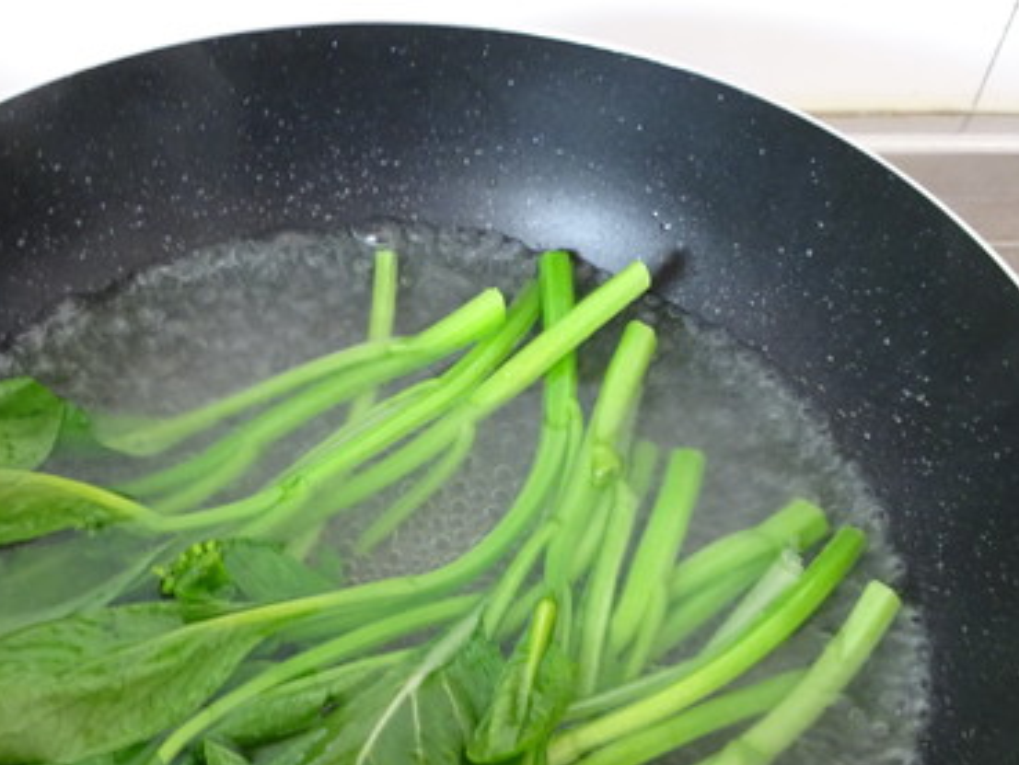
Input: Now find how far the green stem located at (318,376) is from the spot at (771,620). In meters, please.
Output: 0.130 m
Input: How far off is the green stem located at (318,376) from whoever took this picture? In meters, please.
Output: 0.523 m
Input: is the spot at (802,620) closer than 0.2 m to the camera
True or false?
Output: False
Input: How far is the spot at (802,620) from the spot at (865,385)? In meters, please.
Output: 0.072 m
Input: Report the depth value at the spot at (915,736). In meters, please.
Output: 0.468 m
